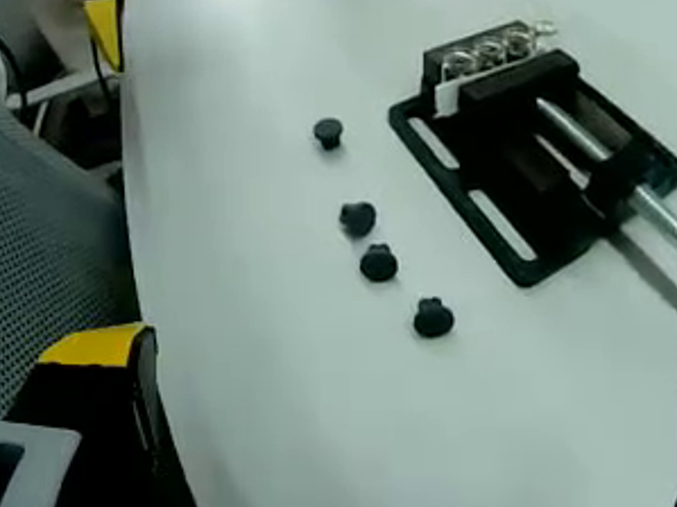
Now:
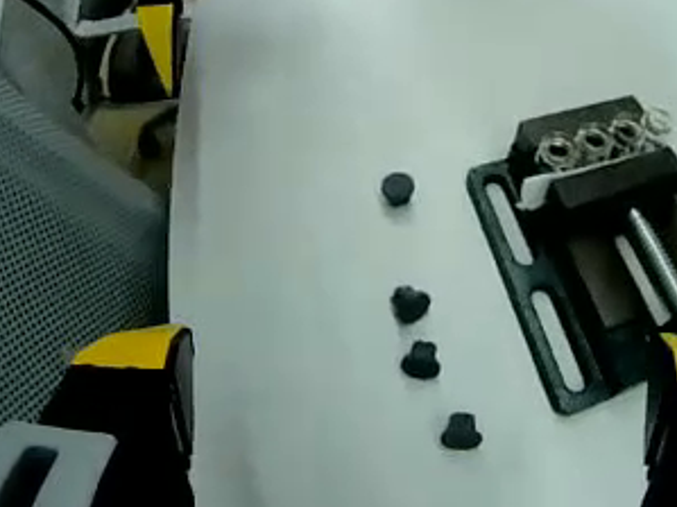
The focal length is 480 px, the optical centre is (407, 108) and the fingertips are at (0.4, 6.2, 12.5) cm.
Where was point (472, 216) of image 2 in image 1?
[399, 144]
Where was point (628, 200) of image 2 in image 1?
[531, 91]
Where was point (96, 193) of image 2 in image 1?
[54, 179]
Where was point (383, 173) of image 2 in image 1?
[313, 121]
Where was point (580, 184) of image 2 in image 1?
[485, 84]
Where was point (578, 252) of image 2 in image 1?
[498, 139]
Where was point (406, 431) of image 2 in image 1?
[377, 329]
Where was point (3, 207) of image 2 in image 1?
out of view
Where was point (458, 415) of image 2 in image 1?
[425, 300]
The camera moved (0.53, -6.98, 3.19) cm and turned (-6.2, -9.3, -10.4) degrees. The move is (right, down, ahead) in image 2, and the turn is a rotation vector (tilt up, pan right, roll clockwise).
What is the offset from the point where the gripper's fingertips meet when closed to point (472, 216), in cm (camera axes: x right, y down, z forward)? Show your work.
In image 1: (399, 144)
Lens distortion: small
Without the rotation = (399, 144) rotated by (6.2, 9.3, 10.4) degrees = (475, 97)
Parallax in y = 97 - 216 = -119 px
Pixels from centre = 97 - 108 = -11 px
Depth = (focal length * move down - pixels from centre * move ahead) / parallax = (480 * (-6.98) - (-11) * 3.19) / (-119) = (-3350.4 - (-35.09)) / (-119) = -3315.31 / (-119) = 27.9 cm
Right of the camera = (x - centre x) * depth / focal length = (472 - 407) * 27.9 / 480 = 3.8 cm
Down from the camera = (y - centre y) * depth / focal length = (216 - 108) * 27.9 / 480 = 6.3 cm
From the fingertips = (right, down, depth) - fingertips = (3.8, 6.3, 27.9) - (0.4, 6.2, 12.5) = (3.4, 0.1, 15.4) cm
Between the fingers? no
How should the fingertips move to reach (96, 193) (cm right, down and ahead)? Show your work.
In image 1: (54, 179)
Lens distortion: too large to triangulate
Depth by eye ≈ 23.5 cm
Right of the camera ≈ -18.2 cm
Down from the camera ≈ 5.0 cm
From the fingertips = (right, down, depth) - fingertips = (-18.2, 5.0, 23.5) - (0.4, 6.2, 12.5) = (-18.6, -1.2, 11.0) cm
Between the fingers? no
